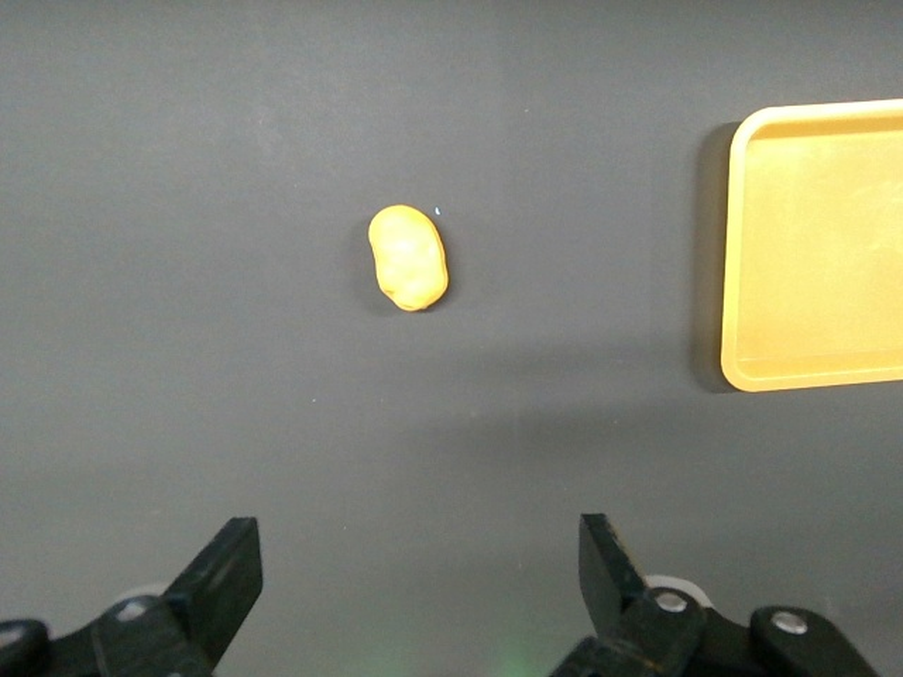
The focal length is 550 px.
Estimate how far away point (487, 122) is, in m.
0.493
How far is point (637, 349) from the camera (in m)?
0.547
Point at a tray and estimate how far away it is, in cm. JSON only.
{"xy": [813, 264], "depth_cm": 53.4}
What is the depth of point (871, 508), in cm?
60.1
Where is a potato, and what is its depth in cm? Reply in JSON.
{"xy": [409, 253], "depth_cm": 46.7}
